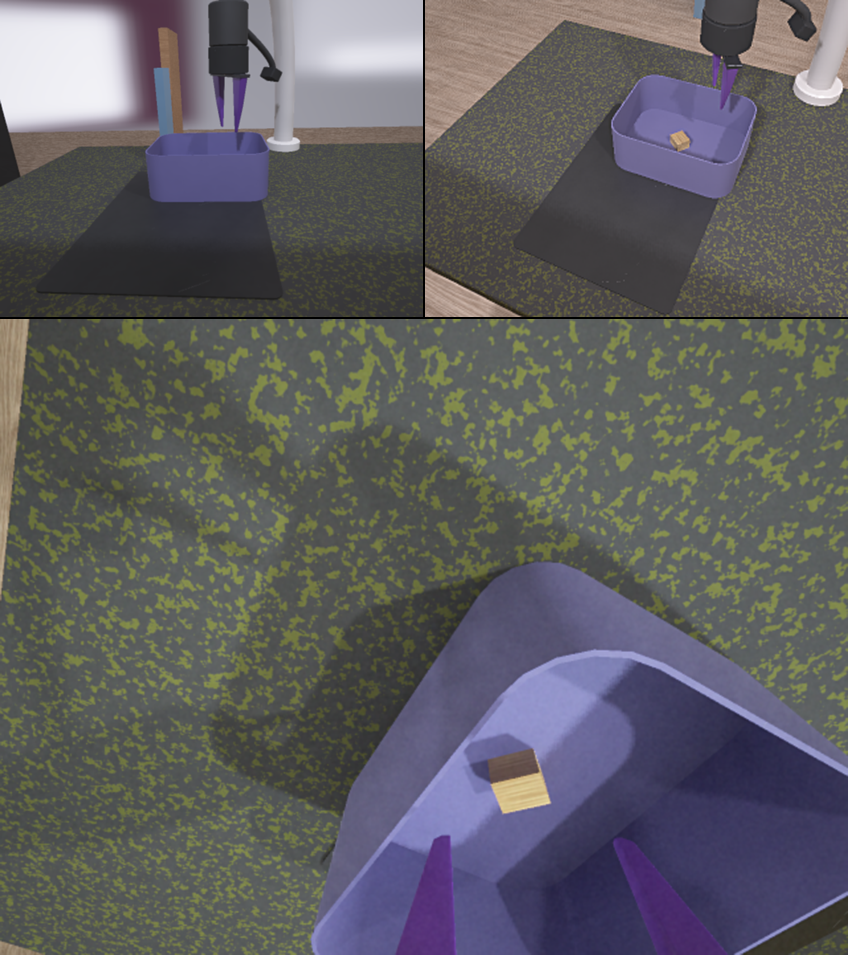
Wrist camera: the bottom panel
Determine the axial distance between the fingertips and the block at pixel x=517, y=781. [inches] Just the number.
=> 2.9
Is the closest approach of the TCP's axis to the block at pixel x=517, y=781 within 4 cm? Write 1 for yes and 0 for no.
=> 0
